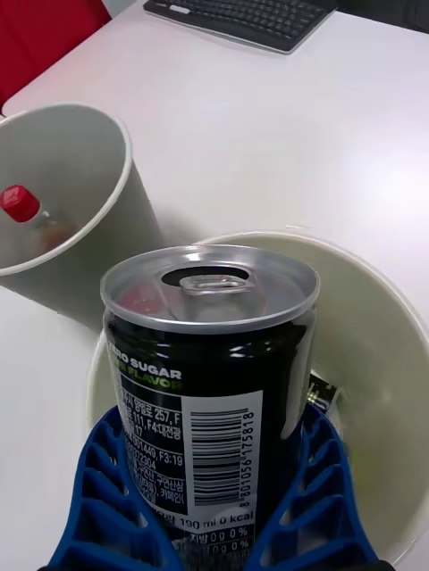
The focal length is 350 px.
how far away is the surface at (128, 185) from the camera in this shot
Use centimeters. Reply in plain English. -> The surface at (128, 185) sits 30.6cm from the camera.
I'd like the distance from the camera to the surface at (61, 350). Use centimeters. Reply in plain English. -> The surface at (61, 350) has a depth from the camera of 49.3cm.
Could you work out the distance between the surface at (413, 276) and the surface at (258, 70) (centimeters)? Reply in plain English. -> The actual distance between the surface at (413, 276) and the surface at (258, 70) is close to 50.7cm.
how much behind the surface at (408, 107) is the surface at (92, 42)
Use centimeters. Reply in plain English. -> The difference in camera distance, the surface at (92, 42) minus the surface at (408, 107), is 29.3cm.
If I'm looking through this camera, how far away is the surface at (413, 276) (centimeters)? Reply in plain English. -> Relative to the camera, the surface at (413, 276) sits at a depth of 44.1cm.
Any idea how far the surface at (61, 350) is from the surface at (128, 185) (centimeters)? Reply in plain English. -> The surface at (128, 185) lies at a distance from the surface at (61, 350) of about 29.3cm.
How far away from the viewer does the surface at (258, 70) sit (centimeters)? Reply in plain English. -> The photo places the surface at (258, 70) at a depth of 68.3cm.
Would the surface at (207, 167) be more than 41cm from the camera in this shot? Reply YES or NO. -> YES.
